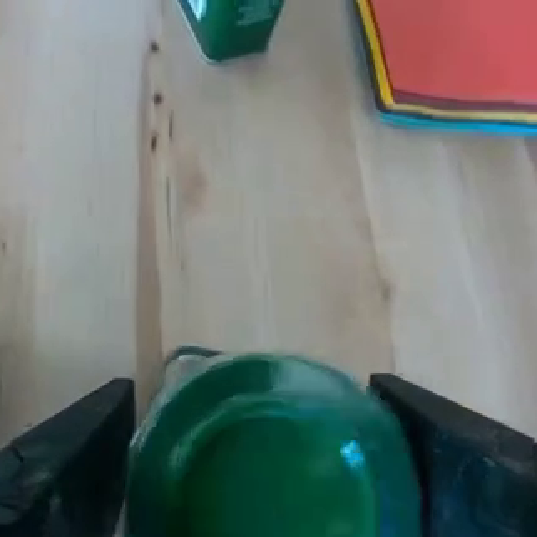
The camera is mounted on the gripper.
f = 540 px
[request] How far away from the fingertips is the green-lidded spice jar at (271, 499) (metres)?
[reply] approx. 0.037 metres
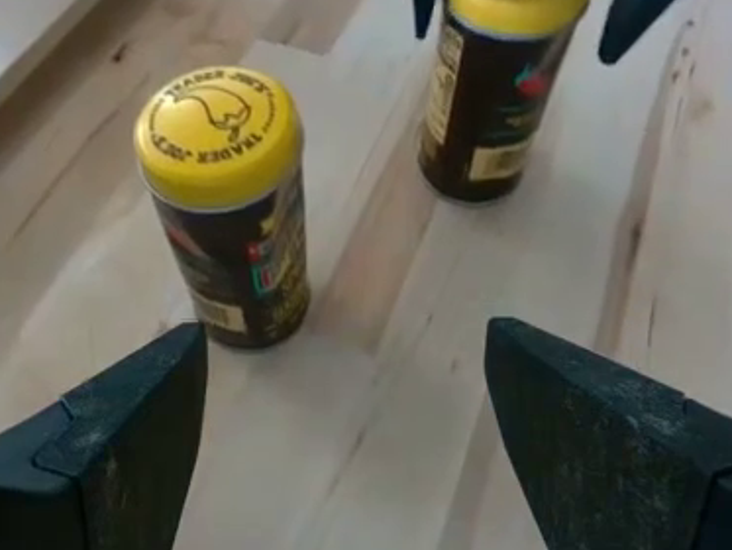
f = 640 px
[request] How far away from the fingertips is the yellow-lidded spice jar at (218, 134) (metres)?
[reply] approx. 0.087 metres
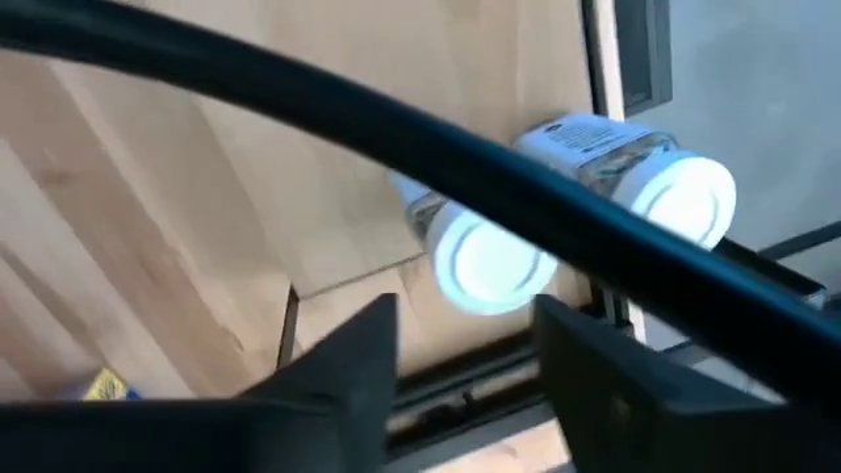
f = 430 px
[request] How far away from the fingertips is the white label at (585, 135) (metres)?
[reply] approx. 0.131 metres
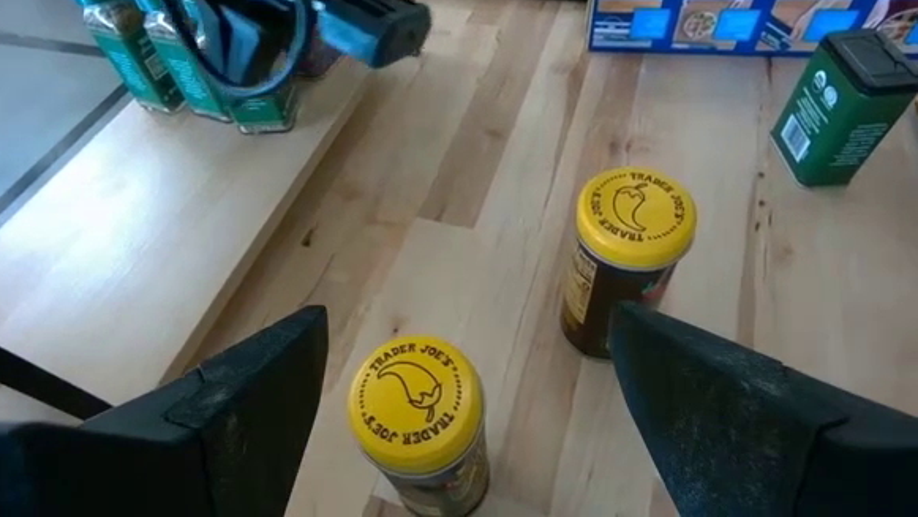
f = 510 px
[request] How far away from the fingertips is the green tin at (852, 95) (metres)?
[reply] approx. 0.322 metres
